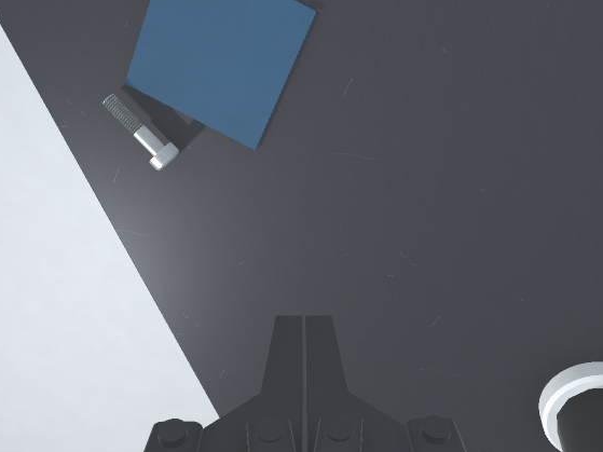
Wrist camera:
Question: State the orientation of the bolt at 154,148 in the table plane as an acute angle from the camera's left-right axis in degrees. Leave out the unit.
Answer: 46

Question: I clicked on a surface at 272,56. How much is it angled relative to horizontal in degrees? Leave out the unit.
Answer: 0

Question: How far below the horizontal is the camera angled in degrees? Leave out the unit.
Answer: 64

